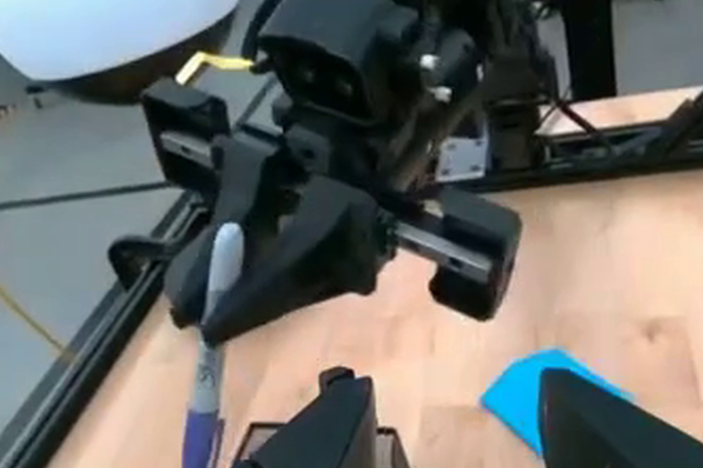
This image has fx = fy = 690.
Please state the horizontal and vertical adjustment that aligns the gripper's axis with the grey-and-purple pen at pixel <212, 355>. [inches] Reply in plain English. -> It's 3.1in left and 2.5in down in the gripper's frame.
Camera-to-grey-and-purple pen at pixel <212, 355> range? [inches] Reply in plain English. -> That's 10.4in.
